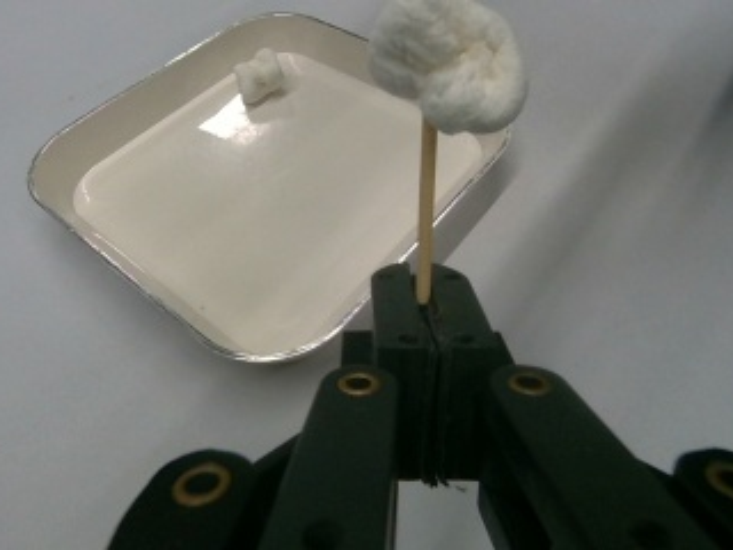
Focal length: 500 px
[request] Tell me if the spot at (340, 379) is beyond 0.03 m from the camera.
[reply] Yes.
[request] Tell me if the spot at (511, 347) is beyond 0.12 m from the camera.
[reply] Yes.
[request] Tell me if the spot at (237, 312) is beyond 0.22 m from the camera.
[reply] No.
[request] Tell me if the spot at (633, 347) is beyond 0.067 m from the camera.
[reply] Yes.
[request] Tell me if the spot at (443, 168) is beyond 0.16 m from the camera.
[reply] Yes.
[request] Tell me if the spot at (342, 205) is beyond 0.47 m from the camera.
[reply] No.
